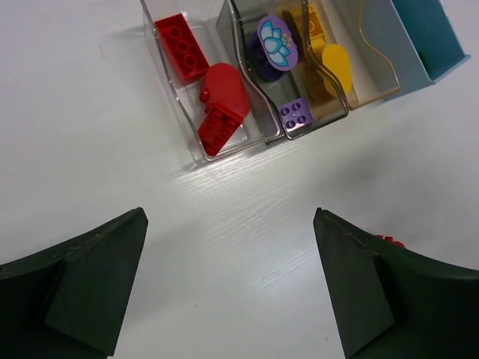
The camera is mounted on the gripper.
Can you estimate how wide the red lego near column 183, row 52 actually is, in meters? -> 0.034
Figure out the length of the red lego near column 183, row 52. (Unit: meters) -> 0.069
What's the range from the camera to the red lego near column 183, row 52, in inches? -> 11.8
